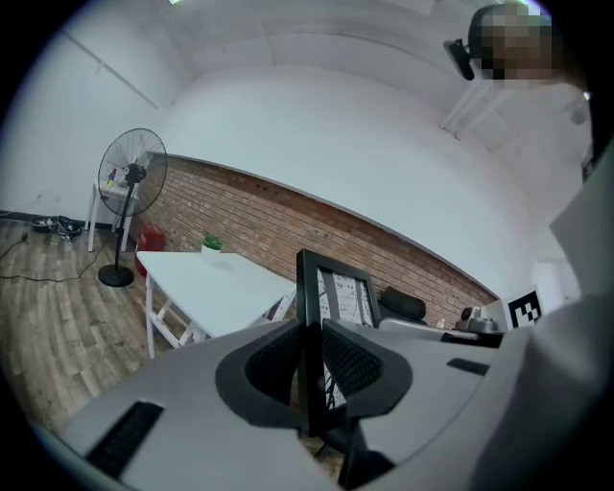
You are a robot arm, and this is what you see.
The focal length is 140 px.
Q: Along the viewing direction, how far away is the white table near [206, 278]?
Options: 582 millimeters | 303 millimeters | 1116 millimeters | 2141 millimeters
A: 582 millimeters
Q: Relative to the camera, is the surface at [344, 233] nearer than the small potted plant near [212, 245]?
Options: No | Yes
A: No
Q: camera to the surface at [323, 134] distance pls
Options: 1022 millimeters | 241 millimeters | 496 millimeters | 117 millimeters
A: 1022 millimeters
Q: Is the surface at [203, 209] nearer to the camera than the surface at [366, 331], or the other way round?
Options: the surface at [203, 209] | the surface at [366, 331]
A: the surface at [366, 331]
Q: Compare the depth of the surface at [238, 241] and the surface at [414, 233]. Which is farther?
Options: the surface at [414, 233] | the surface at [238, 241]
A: the surface at [238, 241]
